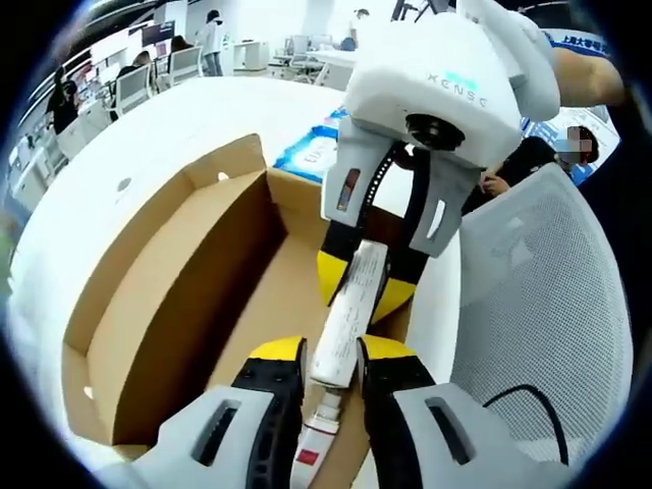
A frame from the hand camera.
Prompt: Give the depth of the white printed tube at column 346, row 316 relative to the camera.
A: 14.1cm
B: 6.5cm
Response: A

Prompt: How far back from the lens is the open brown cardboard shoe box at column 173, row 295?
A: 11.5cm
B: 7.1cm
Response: A

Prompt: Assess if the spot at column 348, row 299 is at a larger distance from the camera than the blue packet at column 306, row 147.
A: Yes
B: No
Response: B

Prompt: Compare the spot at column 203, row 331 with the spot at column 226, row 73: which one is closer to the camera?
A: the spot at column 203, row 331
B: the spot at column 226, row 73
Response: A

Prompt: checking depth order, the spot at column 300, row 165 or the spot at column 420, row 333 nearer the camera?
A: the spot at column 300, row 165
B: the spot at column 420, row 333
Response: B

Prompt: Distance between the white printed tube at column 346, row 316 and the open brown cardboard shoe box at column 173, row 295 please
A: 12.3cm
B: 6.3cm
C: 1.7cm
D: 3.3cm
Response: A

